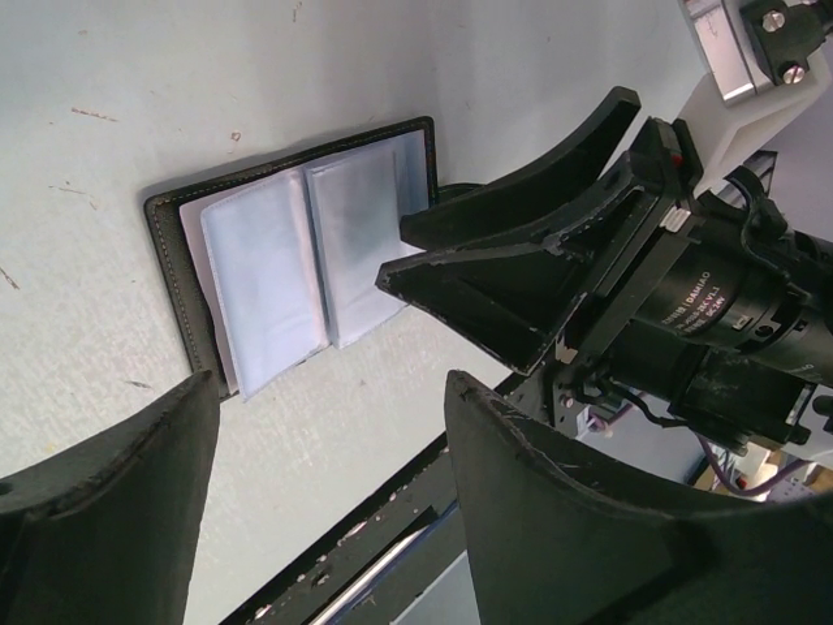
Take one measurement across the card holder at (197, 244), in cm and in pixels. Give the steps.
Physical size ≈ 10.3 cm
Edge pixels: (285, 158), (342, 346)
Apparent size = √((342 − 285)² + (346 − 158)²) = 196 px
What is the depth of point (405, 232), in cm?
29.7
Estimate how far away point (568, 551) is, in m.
0.07
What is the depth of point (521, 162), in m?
0.36
